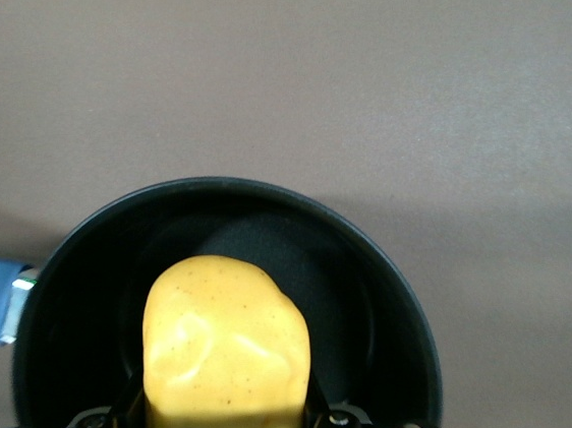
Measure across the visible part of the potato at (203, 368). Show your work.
Real size ~ 4.9 cm
Edges: (144, 368), (309, 368)
Apparent size = 309 - 144 = 165 px
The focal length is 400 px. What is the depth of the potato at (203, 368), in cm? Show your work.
Distance = focal length * real size / apparent size = 400 * 4.9 / 165 = 11.9 cm
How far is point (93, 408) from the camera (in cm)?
18.9
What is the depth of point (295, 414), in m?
0.117
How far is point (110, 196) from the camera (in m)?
0.230
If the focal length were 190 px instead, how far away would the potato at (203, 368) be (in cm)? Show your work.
Distance = focal length * real size / apparent size = 190 * 4.9 / 165 = 5.6 cm
